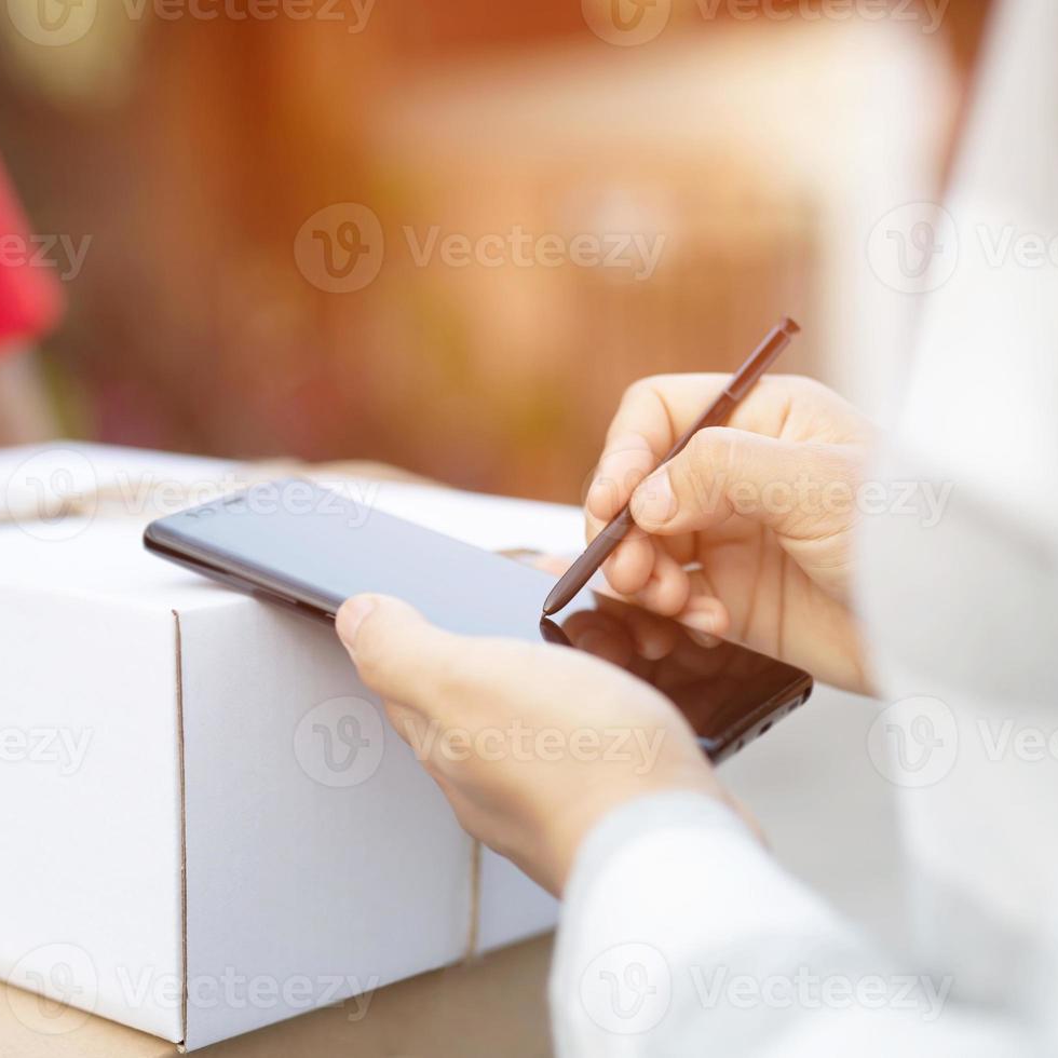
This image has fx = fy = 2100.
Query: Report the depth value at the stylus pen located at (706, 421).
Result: 538 mm
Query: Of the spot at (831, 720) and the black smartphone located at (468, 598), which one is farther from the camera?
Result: the spot at (831, 720)
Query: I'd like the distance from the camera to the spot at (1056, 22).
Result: 364 mm
